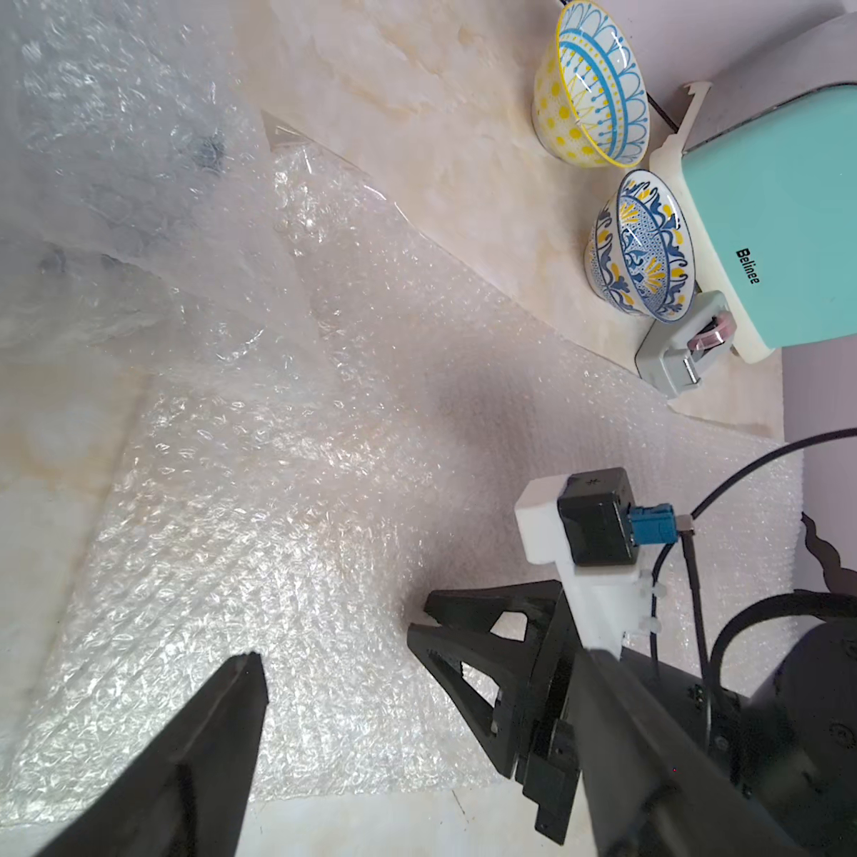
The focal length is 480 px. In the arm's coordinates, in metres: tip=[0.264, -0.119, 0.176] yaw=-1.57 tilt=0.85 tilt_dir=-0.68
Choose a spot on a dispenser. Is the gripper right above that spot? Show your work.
Dispenser: at (681, 350)
Spot straight below the gripper: (211, 579)
Error right in the image: about 0.384 m
Error up in the image: about 0.158 m
Image right, in the arm's axes = (cos(yaw), sin(yaw)) = (cos(-1.57), sin(-1.57)) = (0.001, -1.000)
Image up, in the arm's axes = (-sin(yaw), cos(yaw)) = (1.000, 0.001)
Move = error right * image right + error up * image up = 0.384 * (0.001, -1.000) + 0.158 * (1.000, 0.001) = (0.158, -0.384) m
New position = tip + move = (0.264, -0.119) + (0.158, -0.384) = (0.422, -0.503) m
Distance to move = sqrt(0.158^2 + (-0.384)^2) = 0.415 m
Lined up (within 0.02 m)? 0.415 >= 0.02, so no
